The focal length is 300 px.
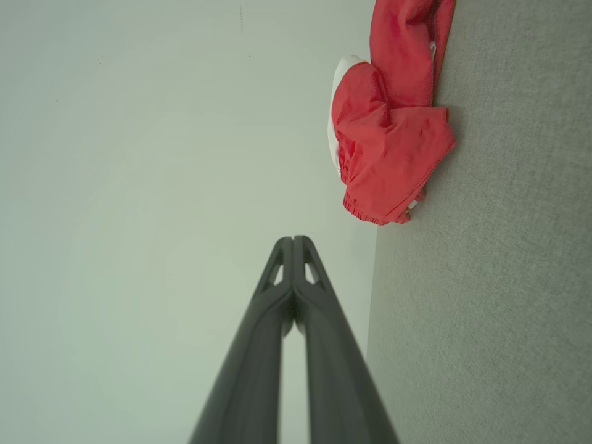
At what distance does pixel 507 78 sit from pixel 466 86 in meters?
0.03

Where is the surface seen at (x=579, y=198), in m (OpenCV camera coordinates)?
(0.123, -0.010, 0.134)

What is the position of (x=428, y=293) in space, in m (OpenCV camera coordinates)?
(0.112, 0.061, 0.265)

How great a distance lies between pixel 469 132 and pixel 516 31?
0.06 meters

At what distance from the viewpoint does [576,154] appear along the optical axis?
132 mm

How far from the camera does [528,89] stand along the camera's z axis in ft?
0.49

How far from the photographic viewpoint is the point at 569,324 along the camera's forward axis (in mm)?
146

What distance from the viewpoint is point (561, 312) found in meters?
0.15

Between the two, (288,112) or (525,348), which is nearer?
(525,348)

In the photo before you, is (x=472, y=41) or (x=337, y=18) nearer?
(x=472, y=41)

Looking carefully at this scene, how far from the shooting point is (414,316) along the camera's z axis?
296mm

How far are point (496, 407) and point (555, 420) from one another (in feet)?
0.14

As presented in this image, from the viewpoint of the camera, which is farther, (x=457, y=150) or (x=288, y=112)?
(x=288, y=112)

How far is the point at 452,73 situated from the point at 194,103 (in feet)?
1.41

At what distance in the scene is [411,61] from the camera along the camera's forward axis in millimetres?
244

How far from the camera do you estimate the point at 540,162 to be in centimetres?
14.9

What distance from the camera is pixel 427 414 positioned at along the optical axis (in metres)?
0.29

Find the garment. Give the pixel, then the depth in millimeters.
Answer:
(390, 142), 238 millimeters
